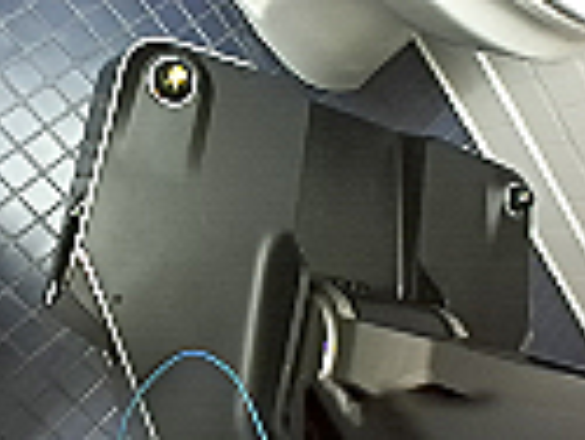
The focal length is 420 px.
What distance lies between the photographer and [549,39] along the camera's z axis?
1.657 ft

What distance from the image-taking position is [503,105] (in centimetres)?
99.3

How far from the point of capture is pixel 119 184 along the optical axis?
1.362ft

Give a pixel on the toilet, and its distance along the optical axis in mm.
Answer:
(329,30), 725 mm

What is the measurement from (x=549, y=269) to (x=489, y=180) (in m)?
0.689

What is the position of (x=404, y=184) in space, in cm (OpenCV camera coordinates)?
(16.5, -5.2, 64.5)

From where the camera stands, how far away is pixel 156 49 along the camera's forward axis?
1.445 ft

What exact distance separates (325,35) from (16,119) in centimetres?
52.0

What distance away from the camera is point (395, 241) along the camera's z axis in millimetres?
630

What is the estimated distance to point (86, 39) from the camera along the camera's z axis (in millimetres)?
652

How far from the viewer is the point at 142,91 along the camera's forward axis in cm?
43.4

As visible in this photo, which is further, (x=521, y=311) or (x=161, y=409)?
(x=521, y=311)

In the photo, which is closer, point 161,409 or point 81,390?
point 161,409

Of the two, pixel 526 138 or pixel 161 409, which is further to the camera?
pixel 526 138

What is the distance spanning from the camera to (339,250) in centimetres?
58.3

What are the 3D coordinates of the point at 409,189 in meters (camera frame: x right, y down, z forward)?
(0.169, -0.044, 0.636)

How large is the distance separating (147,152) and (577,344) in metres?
1.328

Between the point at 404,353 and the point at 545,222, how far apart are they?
953mm
